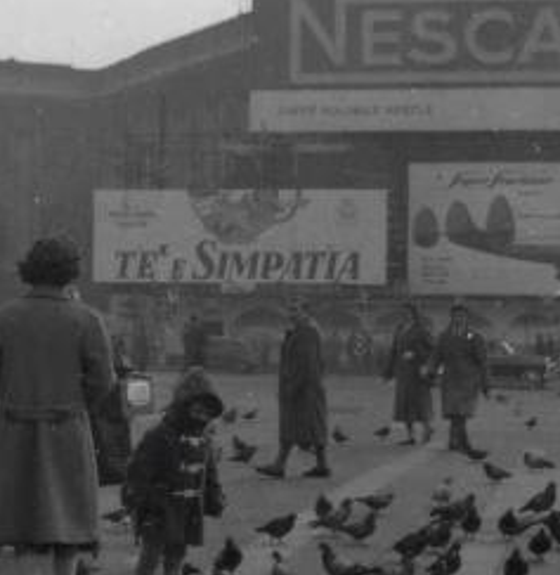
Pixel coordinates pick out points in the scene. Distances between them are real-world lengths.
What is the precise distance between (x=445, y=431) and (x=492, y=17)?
3039cm

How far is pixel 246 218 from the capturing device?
166 ft

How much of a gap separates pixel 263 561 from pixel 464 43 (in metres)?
41.3

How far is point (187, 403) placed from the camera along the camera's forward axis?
7.64 meters

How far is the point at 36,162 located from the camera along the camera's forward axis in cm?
7234

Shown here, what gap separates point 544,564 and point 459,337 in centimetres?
738

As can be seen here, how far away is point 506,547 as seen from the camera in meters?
10.3

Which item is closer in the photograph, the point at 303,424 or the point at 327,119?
the point at 303,424

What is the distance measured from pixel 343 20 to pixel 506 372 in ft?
40.4

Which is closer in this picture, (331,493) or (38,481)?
(38,481)

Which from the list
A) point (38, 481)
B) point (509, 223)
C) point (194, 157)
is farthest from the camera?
point (194, 157)

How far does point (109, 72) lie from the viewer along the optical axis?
230 feet

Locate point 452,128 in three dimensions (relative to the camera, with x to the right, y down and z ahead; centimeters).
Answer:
(475, -436, 4961)

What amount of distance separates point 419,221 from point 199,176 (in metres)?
11.5

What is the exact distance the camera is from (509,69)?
49600 mm

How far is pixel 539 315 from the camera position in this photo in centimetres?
4881

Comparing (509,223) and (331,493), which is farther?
(509,223)

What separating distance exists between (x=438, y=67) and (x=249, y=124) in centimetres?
694

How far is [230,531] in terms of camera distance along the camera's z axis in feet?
34.9

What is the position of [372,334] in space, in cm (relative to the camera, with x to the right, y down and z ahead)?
(250, 128, 4885)

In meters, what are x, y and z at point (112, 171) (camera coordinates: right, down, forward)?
(-6.21, -4.29, 66.32)

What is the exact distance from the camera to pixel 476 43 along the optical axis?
49631 millimetres

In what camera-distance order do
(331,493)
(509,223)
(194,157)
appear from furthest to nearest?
(194,157), (509,223), (331,493)
